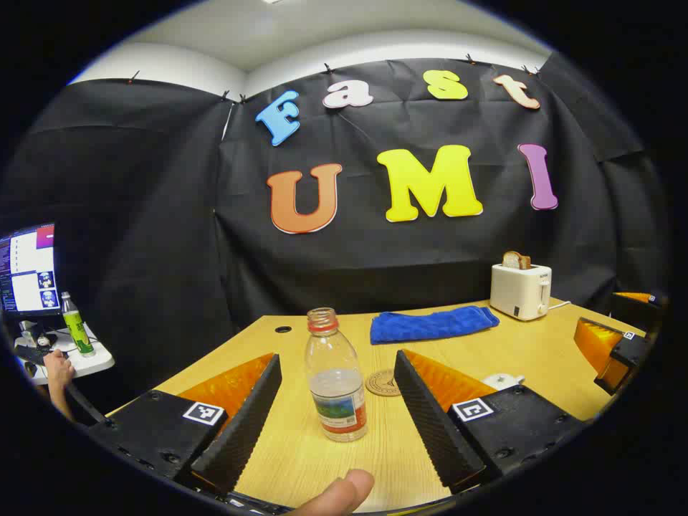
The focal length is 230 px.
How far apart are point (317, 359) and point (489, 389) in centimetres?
14.2

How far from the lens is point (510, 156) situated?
23.66 inches

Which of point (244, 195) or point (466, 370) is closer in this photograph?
point (466, 370)

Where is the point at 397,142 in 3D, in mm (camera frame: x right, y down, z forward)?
(192, -469, 699)

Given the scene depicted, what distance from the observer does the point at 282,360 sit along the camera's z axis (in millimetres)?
431

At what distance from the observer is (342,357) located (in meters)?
0.182

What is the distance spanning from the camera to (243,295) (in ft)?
2.716

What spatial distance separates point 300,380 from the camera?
0.351m

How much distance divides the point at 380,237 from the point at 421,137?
0.457 metres

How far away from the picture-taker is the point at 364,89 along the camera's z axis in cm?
71.5

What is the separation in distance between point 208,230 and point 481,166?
3.509ft

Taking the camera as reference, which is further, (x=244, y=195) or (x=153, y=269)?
(x=244, y=195)

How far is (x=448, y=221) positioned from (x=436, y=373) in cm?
67.0

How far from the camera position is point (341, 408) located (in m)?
0.173

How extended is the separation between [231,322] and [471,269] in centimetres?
94.2

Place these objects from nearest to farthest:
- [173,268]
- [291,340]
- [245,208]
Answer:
[291,340] < [173,268] < [245,208]

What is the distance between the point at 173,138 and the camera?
0.630 m

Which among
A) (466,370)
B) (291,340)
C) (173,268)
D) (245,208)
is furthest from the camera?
(245,208)

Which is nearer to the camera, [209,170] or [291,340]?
[291,340]

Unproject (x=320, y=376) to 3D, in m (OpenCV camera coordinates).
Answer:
(-0.020, 0.120, 0.176)

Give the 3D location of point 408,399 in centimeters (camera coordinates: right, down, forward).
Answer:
(3.9, 9.5, 10.6)

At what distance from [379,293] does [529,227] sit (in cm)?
62.8

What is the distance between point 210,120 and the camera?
0.777 m
